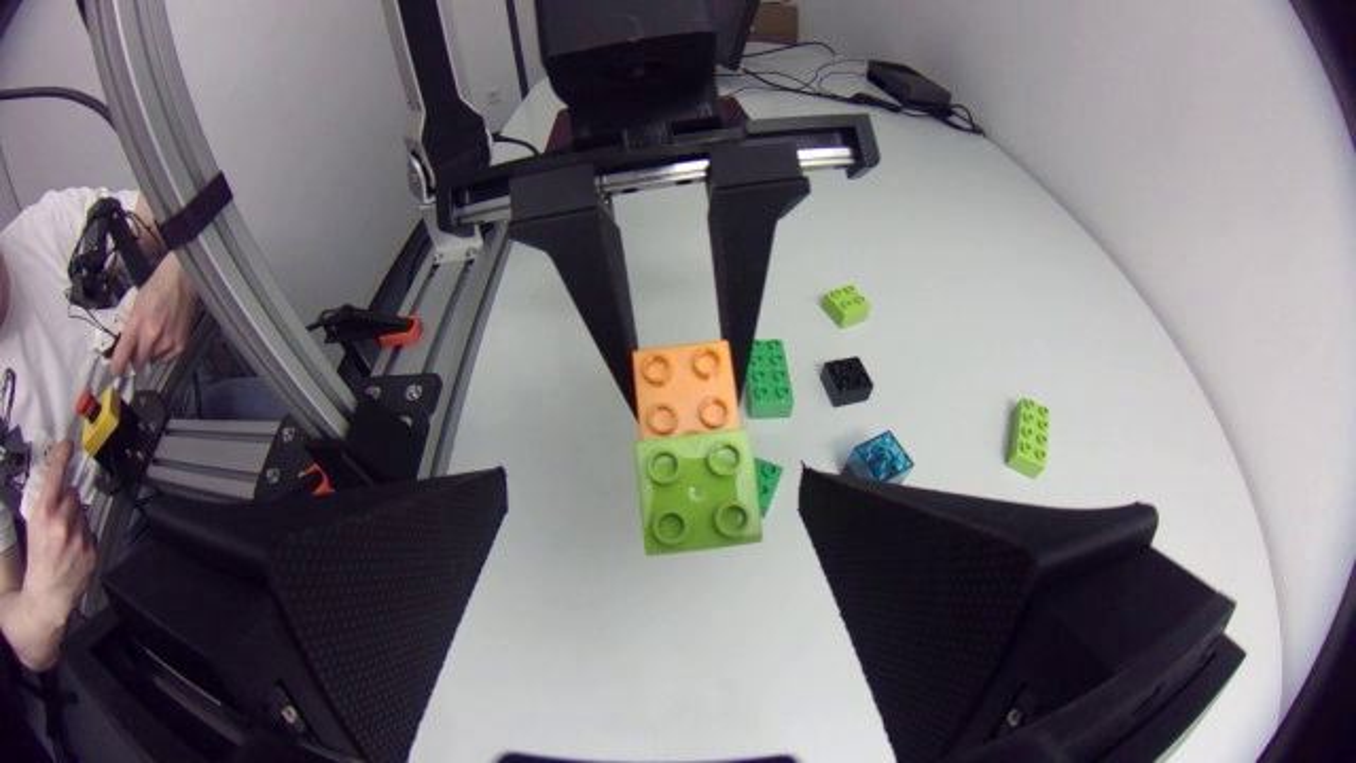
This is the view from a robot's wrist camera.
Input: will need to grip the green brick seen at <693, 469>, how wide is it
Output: It's about 30 mm across.
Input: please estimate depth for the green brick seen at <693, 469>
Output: Somewhere near 125 mm.
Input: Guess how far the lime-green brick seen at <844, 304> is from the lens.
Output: It's 402 mm away.
